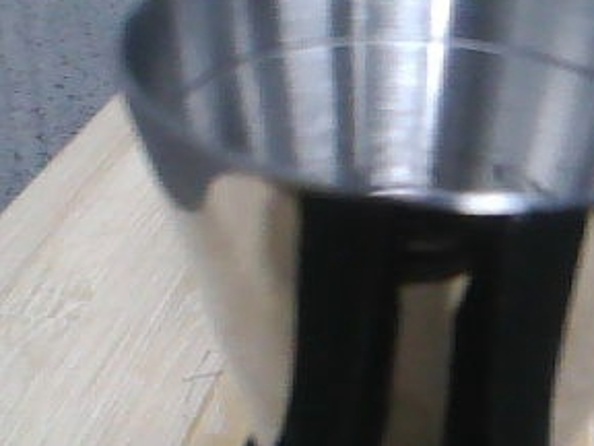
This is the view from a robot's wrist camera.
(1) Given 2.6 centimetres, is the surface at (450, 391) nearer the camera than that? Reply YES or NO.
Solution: NO
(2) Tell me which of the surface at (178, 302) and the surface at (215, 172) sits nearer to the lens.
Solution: The surface at (215, 172)
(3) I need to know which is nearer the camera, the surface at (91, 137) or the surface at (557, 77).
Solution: The surface at (557, 77)
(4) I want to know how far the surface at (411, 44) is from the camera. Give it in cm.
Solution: Approx. 9.3 centimetres
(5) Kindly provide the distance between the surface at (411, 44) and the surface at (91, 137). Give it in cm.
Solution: Approx. 22.4 centimetres
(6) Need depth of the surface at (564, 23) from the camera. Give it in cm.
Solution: Approx. 9.0 centimetres
